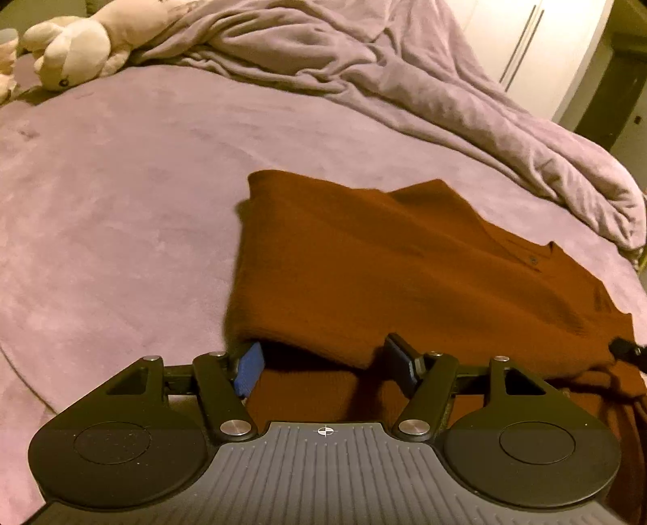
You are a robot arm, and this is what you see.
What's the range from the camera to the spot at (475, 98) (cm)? 50.7cm.
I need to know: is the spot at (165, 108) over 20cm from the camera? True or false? true
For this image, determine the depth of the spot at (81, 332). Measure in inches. It's about 5.3in away.
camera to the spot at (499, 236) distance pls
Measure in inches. The camera is 11.9in from the spot at (499, 236).
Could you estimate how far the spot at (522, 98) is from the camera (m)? I'd estimate 1.528m.
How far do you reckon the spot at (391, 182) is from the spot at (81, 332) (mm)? It comes to 339mm.
